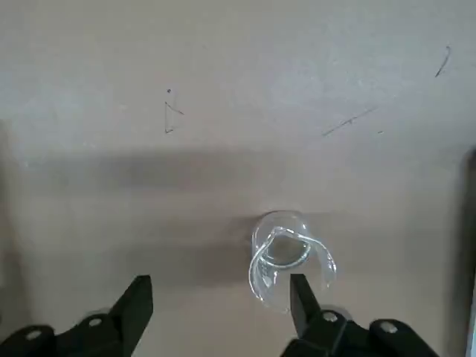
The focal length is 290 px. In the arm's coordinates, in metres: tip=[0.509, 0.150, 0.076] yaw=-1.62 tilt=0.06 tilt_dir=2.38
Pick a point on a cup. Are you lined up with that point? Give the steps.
Cup: at (287, 259)
Spot straight below the gripper: (231, 234)
Offset right in the picture ≈ 0.043 m
Offset up in the picture ≈ -0.021 m
Picture right, in the arm's axes = (cos(yaw), sin(yaw)) = (cos(-1.62), sin(-1.62)) = (-0.049, -0.999)
Picture up, in the arm's axes = (-sin(yaw), cos(yaw)) = (0.999, -0.049)
Move = offset right × picture right + offset up × picture up = 0.043 × (-0.049, -0.999) + (-0.021) × (0.999, -0.049) = (-0.023, -0.042) m
Goal = tip + move = (0.509, 0.150) + (-0.023, -0.042) = (0.486, 0.108) m
Length of the move = √((-0.023)² + (-0.042)²) = 0.048 m
Lined up (within 0.02 m)? 0.048 ≥ 0.02, so no
